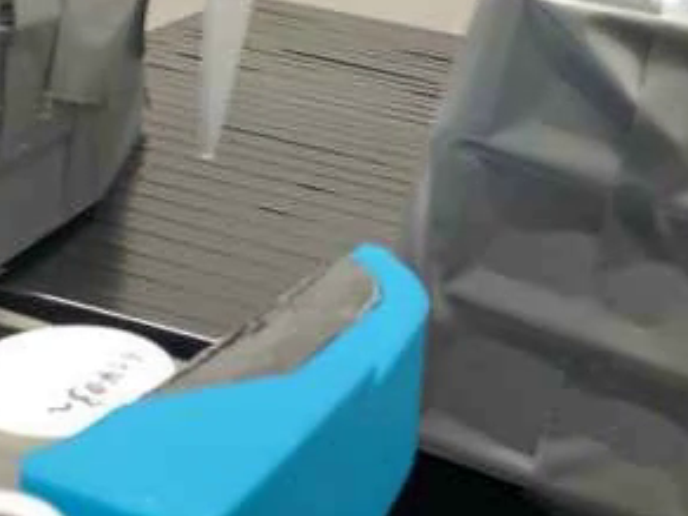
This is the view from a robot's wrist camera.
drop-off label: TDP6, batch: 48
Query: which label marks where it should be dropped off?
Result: TDP6
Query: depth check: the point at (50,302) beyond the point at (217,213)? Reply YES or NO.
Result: NO.
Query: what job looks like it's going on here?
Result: not clear, maybe handling items
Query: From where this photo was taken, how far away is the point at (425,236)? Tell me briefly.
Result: Maybe 0.226 metres.
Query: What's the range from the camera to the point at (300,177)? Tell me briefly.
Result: Estimated at 0.415 metres.
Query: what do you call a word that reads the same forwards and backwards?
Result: a palindrome
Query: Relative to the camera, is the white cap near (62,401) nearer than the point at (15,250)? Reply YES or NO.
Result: YES.
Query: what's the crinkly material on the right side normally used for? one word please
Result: packaging
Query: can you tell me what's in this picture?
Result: a blurry close-up of a bright blue and grey piece beside a white disc with handwriting on it, with crinkly grey plastic-looking shapes on both sides and a streaky grey surface behind.
